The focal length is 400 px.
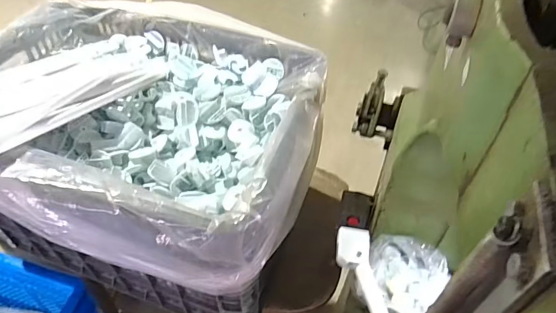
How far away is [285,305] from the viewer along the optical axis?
2.841 ft

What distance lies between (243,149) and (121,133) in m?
0.224

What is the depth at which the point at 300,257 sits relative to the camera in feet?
2.985

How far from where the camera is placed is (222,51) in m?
0.800

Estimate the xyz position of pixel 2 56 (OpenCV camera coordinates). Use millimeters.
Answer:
(-534, -194, 750)

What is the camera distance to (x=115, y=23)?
0.872m

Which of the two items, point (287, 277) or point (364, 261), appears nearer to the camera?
point (364, 261)

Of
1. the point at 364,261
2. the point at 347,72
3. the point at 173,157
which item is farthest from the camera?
the point at 347,72

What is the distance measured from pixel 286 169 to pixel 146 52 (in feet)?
1.507

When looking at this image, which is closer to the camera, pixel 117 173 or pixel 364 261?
pixel 364 261

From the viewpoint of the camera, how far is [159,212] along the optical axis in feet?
1.613

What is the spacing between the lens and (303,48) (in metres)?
0.751

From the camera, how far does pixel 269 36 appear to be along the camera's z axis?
77.4 cm

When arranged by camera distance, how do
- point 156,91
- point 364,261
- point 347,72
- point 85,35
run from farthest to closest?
1. point 347,72
2. point 85,35
3. point 156,91
4. point 364,261

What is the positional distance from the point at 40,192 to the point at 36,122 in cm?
13.8

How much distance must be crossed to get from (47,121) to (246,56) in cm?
39.0

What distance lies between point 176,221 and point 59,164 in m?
0.203

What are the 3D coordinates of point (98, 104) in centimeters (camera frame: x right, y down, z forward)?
(-31.9, -9.3, 69.8)

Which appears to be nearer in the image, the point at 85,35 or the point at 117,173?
the point at 117,173

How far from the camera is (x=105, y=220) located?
1.733 feet

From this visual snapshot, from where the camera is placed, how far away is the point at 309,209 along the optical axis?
93.9 centimetres

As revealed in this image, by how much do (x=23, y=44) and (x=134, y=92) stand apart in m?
0.258

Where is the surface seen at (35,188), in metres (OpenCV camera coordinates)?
(-0.320, 0.043, 0.518)
